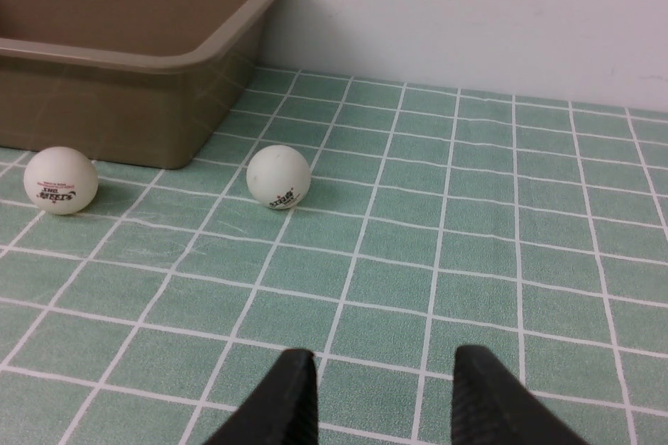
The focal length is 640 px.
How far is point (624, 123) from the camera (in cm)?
54.6
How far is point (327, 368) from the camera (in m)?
0.310
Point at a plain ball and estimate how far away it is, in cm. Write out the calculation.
Position in the image: (59, 172)
Opposite edges: (60, 147), (60, 214)
Span in the image = 214 - 147 = 67 px
Physical span: about 4.0 cm
Depth = focal length * physical span / span in the image = 640 * 4.0 / 67 = 38.2 cm
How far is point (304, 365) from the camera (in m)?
0.105
